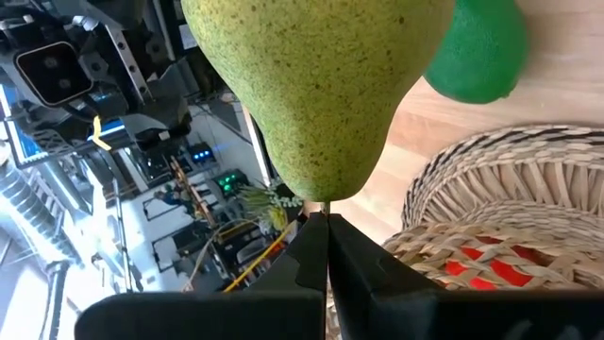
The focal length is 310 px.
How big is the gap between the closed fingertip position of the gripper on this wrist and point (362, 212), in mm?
421

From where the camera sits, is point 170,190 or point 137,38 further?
point 170,190

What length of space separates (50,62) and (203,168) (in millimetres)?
5419

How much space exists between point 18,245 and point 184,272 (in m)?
2.17

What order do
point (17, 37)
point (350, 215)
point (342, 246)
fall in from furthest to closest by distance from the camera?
point (350, 215)
point (17, 37)
point (342, 246)

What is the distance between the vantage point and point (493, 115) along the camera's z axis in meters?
0.25

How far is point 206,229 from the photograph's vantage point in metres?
5.21

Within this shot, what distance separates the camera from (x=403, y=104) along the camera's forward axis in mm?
337

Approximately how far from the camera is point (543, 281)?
156mm

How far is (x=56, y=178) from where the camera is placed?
15.298 feet

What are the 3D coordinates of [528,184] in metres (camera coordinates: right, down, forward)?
(0.184, 0.010, 0.249)

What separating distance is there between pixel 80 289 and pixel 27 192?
5.207 ft

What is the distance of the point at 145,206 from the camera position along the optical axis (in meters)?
5.12

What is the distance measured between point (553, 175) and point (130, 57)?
0.36 metres

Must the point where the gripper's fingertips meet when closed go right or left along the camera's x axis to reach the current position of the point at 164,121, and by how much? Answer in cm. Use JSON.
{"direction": "left", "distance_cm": 13.6}

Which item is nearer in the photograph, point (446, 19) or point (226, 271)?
point (446, 19)

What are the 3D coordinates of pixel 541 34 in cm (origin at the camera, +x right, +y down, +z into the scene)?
(15.9, -9.3, 20.2)

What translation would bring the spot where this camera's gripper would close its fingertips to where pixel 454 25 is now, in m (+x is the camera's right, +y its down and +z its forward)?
(0.086, -0.114, 0.084)

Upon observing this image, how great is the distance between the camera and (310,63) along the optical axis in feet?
0.26

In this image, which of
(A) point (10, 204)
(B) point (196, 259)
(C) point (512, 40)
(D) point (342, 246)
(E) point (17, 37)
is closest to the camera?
(D) point (342, 246)

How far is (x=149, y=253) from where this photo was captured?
4992 millimetres

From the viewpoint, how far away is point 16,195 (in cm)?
392.9

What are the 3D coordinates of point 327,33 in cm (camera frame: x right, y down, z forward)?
(0.5, -3.4, 7.4)

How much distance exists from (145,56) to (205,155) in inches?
215.15

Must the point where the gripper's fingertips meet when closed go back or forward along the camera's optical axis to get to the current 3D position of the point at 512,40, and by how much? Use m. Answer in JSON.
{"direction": "forward", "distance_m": 0.076}

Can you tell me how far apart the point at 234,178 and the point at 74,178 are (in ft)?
8.36
